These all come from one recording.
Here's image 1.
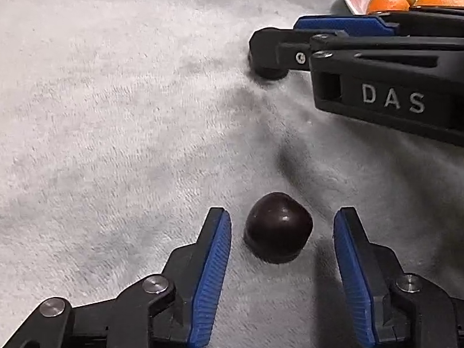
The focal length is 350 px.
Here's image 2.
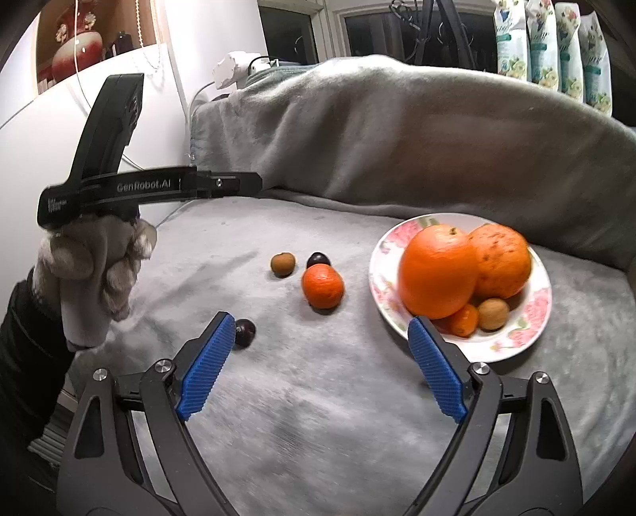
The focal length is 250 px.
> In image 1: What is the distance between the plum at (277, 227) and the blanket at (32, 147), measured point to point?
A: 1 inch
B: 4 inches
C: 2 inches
B
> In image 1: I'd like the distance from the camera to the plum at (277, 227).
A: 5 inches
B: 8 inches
A
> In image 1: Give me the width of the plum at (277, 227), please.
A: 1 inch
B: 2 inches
A
